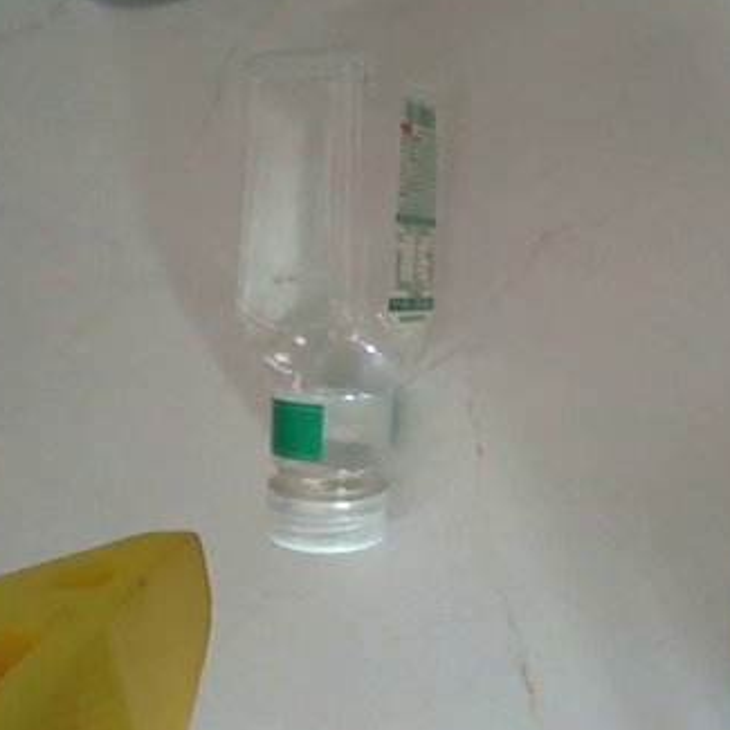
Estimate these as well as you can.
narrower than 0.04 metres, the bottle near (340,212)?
No.

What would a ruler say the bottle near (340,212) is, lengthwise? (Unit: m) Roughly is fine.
0.17 metres.

